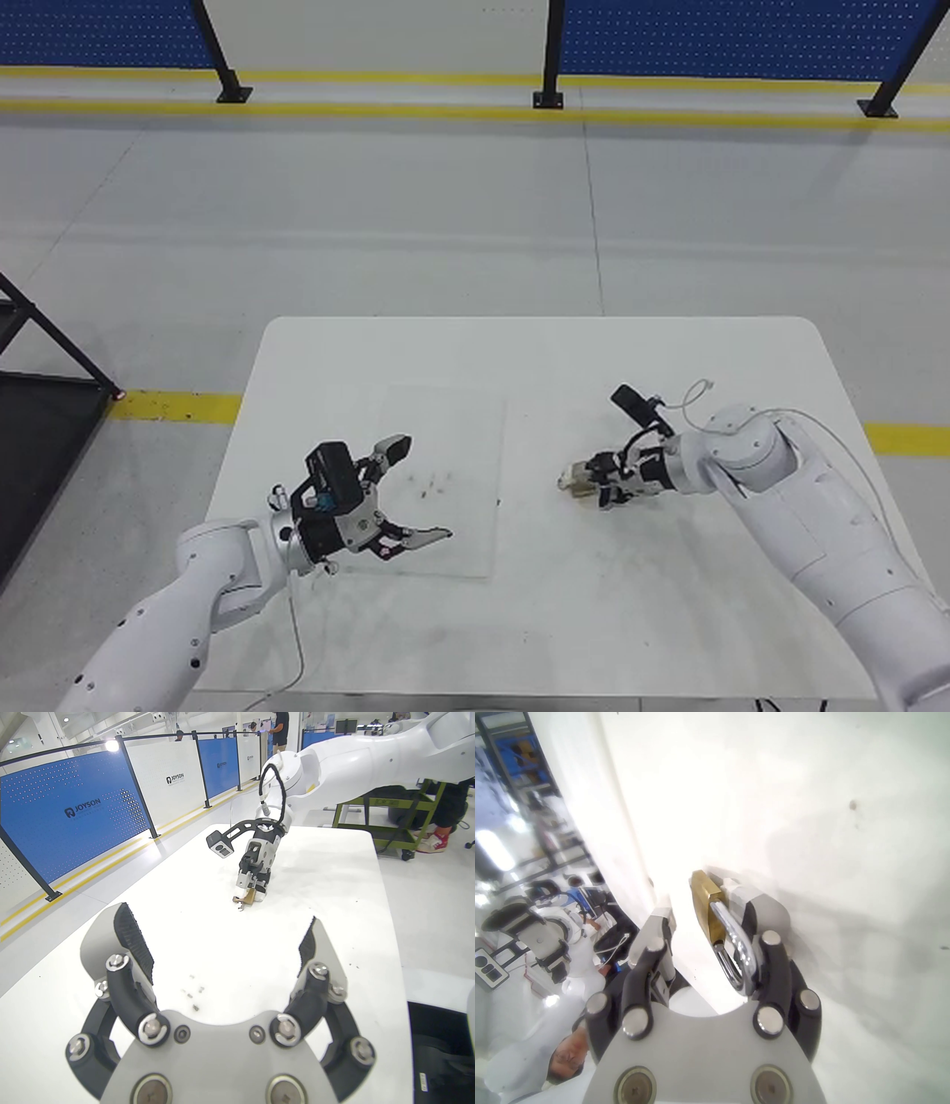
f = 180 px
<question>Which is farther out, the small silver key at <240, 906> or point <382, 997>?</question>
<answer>That's the small silver key at <240, 906>.</answer>
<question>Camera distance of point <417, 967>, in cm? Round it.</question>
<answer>The camera is 80 cm from point <417, 967>.</answer>
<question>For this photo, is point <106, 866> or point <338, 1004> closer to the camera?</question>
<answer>Looks like point <338, 1004>.</answer>
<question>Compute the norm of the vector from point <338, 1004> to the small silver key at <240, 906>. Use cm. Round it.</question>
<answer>Best guess: 30 cm.</answer>
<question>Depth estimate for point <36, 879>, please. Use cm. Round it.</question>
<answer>It's roughly 146 cm from the lens.</answer>
